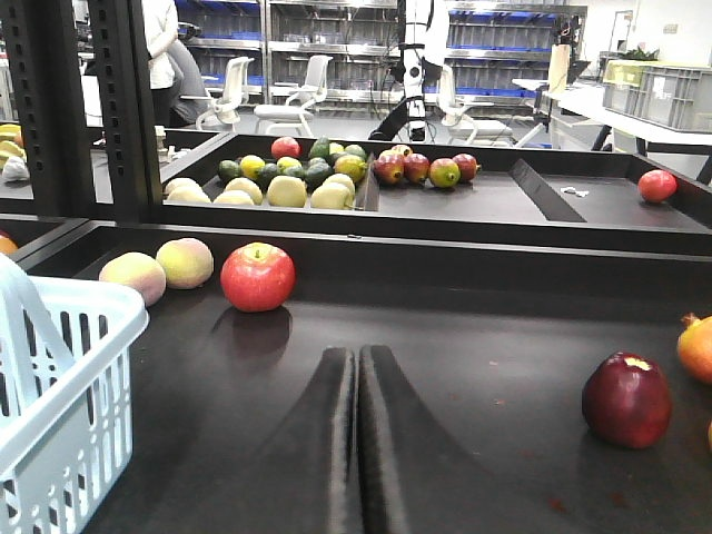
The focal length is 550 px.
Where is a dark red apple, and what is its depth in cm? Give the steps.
Pixel: (626, 403)
Opposite edges: (613, 443), (642, 357)
Span in pixels = sqrt((642 - 613)^2 + (443 - 357)^2) = 91 px
Actual span: about 8.4 cm
Distance = focal length * actual span / span in pixels = 550 * 8.4 / 91 = 50.8 cm
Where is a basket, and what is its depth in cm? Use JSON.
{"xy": [65, 392], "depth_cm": 33.7}
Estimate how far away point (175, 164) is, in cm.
124.0
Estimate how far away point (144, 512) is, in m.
0.440
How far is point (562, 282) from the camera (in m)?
0.840
